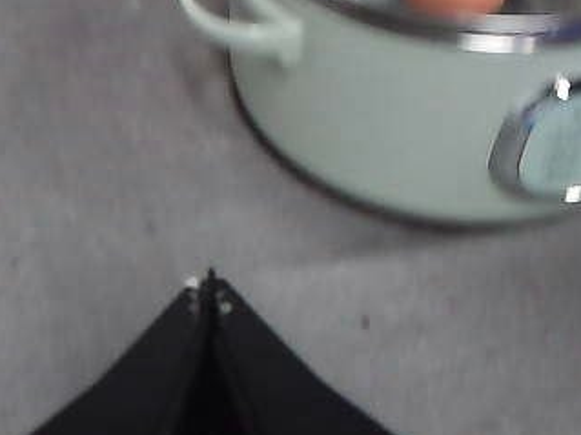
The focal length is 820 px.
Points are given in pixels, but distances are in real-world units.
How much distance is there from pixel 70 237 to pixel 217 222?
79 millimetres

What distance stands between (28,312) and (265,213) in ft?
0.432

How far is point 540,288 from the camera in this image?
0.416 m

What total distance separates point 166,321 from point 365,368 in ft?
0.940

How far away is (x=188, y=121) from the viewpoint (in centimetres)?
48.2

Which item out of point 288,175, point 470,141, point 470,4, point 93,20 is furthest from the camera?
point 93,20

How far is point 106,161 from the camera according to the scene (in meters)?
0.465

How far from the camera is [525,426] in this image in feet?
1.234

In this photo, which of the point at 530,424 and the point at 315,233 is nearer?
the point at 530,424

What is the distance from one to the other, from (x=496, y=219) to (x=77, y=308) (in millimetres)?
206

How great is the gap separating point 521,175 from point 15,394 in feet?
0.808

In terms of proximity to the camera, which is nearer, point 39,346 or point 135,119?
point 39,346

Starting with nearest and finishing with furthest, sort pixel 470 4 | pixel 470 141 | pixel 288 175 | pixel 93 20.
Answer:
1. pixel 470 141
2. pixel 470 4
3. pixel 288 175
4. pixel 93 20

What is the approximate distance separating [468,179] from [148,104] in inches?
8.22

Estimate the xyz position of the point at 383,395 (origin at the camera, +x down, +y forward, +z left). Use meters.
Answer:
(0.079, 0.384, -0.041)

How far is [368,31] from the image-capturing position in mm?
332

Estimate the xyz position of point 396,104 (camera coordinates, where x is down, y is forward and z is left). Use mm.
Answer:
(-48, 351, -44)

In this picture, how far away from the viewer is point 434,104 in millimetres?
343

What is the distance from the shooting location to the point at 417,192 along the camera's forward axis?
0.387m

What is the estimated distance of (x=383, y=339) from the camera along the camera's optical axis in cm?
40.0

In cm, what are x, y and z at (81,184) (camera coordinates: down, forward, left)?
(-1.8, 45.5, 11.7)

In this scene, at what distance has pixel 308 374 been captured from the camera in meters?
0.099

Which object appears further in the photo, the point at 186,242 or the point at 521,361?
the point at 186,242
